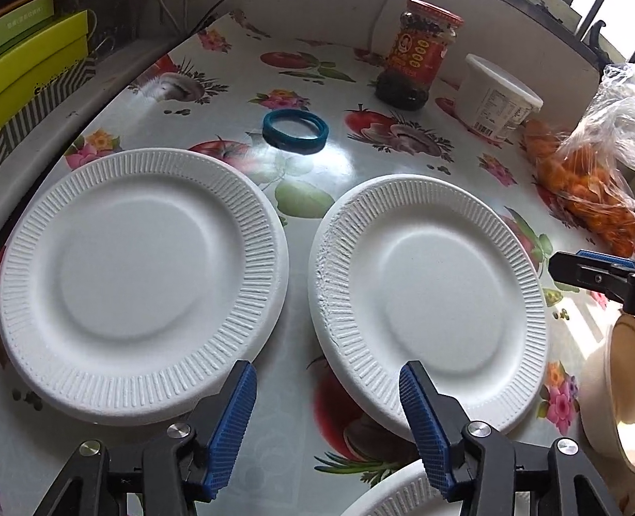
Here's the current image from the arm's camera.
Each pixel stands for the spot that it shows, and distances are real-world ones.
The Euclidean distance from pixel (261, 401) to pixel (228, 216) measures 10.9 cm.
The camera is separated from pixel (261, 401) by 13.6 cm.
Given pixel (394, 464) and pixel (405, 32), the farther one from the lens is pixel (405, 32).
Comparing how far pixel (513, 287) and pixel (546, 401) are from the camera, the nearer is pixel (546, 401).
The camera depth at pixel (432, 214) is 21.0 cm.
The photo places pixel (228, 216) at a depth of 18.7 cm.
